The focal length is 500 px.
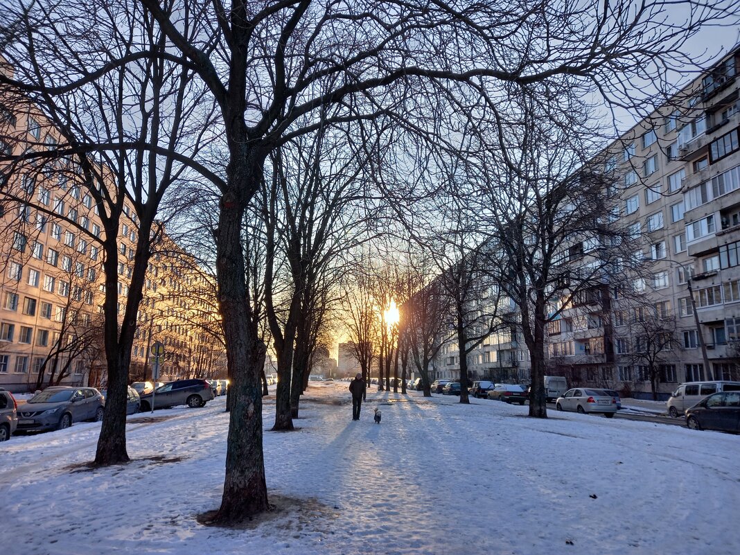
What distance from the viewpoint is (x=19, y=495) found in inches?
294

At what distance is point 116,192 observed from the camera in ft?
36.7

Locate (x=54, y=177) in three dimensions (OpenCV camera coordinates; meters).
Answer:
(-5.77, -1.84, 9.16)

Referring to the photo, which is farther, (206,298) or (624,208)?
(206,298)

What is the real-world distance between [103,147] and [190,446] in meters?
8.00

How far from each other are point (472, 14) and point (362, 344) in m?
40.1

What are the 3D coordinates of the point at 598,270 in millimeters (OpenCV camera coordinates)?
(8725, -264, 19109)

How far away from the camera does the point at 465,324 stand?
33.0 metres

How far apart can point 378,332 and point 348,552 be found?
47.4 m

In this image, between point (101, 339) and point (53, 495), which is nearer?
point (53, 495)

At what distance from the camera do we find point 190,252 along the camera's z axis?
21000 millimetres

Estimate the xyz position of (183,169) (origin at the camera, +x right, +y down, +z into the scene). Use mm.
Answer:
(-4380, -2536, 11766)

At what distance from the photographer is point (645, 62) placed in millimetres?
5223

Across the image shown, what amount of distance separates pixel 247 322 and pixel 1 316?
42.8m

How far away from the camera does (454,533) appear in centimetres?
586

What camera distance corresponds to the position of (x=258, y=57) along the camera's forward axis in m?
6.84

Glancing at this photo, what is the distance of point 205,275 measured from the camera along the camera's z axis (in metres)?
22.3

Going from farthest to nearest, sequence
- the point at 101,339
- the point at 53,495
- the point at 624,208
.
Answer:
1. the point at 101,339
2. the point at 624,208
3. the point at 53,495

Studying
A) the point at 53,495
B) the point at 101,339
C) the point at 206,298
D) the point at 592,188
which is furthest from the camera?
the point at 101,339

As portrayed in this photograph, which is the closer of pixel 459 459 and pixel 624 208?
pixel 459 459

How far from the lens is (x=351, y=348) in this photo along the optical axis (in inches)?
2231

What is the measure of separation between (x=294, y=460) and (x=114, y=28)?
843 cm

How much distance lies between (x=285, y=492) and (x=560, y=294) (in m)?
16.0
